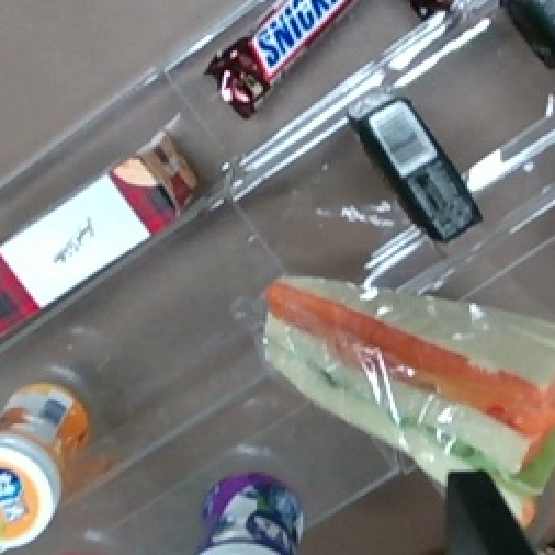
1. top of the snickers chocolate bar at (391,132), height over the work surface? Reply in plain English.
It reaches 5.6 inches.
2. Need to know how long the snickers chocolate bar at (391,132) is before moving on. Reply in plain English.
3.0 inches end to end.
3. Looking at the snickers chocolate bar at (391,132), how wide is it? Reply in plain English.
Around 1.1 inches across.
